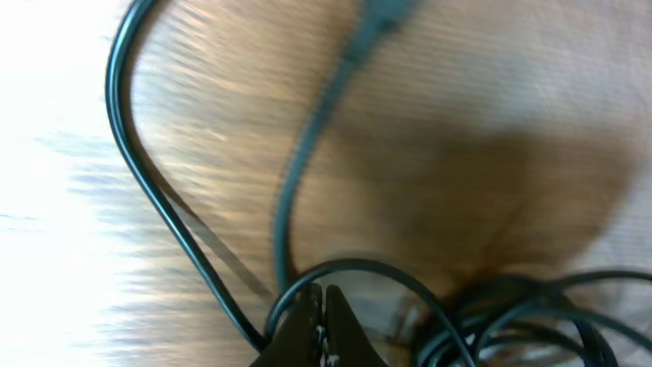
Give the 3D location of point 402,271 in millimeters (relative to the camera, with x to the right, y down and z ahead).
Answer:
(26, 29, 111)

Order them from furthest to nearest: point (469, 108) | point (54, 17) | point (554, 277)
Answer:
1. point (554, 277)
2. point (469, 108)
3. point (54, 17)

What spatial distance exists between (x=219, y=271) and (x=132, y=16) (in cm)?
6.8

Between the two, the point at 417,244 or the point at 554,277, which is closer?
the point at 417,244

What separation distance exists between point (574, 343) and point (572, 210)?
5.7 centimetres

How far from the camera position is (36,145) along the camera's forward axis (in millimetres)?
76

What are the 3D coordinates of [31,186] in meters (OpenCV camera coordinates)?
(-0.071, 0.000, 0.078)

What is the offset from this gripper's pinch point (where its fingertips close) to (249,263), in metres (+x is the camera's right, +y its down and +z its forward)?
(-0.022, -0.010, 0.003)

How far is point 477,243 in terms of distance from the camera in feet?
0.383

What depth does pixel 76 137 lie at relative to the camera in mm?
78

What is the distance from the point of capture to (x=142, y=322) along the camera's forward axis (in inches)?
3.75

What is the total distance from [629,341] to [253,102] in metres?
0.199

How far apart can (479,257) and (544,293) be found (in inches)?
1.37

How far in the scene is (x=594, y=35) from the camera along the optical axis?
104mm

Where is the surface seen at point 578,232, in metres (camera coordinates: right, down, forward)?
(0.098, 0.019, 0.128)

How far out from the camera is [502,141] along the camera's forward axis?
0.351 feet

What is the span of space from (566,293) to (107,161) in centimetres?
17.0

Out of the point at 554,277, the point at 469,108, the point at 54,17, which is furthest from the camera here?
the point at 554,277

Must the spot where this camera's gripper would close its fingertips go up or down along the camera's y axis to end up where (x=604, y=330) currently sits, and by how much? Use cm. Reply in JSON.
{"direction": "down", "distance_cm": 3.2}

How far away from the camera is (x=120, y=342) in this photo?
0.312 feet

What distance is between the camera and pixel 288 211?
9.6 cm

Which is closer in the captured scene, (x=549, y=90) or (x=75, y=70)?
(x=75, y=70)

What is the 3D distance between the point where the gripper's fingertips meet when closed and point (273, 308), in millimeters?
18

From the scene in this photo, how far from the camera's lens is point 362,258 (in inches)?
4.21

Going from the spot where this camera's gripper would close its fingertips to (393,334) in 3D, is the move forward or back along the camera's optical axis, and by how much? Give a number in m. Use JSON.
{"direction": "forward", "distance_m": 0.024}

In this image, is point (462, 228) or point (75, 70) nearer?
point (75, 70)

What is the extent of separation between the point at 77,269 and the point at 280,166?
2.36 inches
